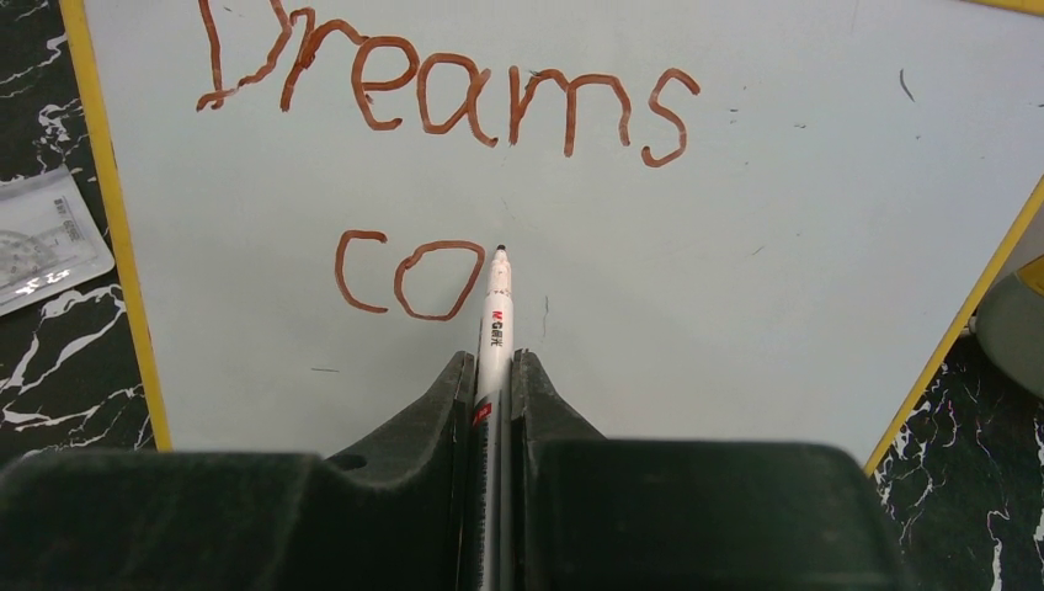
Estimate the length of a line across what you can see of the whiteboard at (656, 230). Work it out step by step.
Physical span ≈ 34.7 cm
Endpoints: (129, 230), (1007, 230)
Span in pixels = 1007 − 129 = 878 px
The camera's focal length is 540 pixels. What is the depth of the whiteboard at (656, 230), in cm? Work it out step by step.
Distance = focal length × physical span ÷ span in pixels = 540 × 34.7 ÷ 878 = 21.3 cm
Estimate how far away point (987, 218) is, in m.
0.22
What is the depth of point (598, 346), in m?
0.23
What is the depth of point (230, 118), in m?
0.18
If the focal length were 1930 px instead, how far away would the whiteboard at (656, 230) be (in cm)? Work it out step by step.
Distance = focal length × physical span ÷ span in pixels = 1930 × 34.7 ÷ 878 = 76.3 cm
